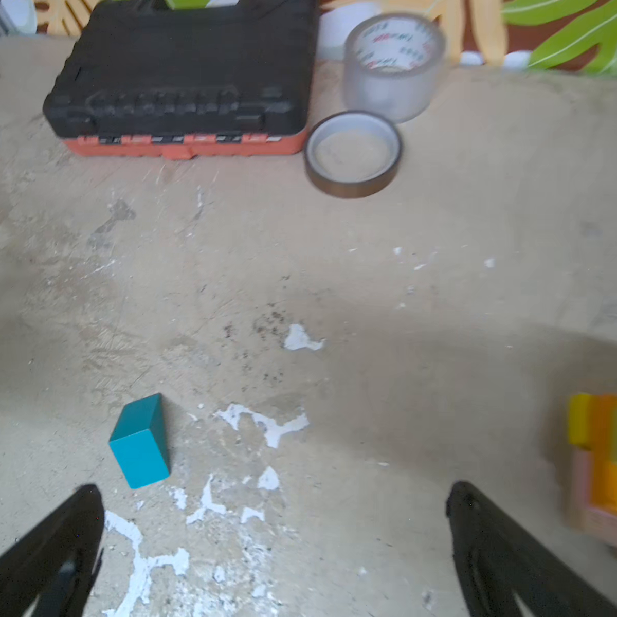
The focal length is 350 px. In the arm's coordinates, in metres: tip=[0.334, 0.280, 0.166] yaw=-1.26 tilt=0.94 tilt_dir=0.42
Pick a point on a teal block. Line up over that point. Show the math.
Teal block: at (138, 444)
Where the gripper would land: (302, 498)
Offset right in the picture ≈ -0.109 m
Offset up in the picture ≈ 0.031 m
Picture right, in the arm's axes = (cos(yaw), sin(yaw)) = (cos(-1.26), sin(-1.26)) = (0.306, -0.952)
Picture up, in the arm's axes = (-sin(yaw), cos(yaw)) = (0.952, 0.306)
Move = offset right × picture right + offset up × picture up = -0.109 × (0.306, -0.952) + 0.031 × (0.952, 0.306) = (-0.004, 0.113) m
Goal = tip + move = (0.334, 0.280) + (-0.004, 0.113) = (0.330, 0.393) m
Distance to move = √((-0.004)² + 0.113²) = 0.113 m
Lined up already (within 0.02 m)? 0.113 ≥ 0.02, so no
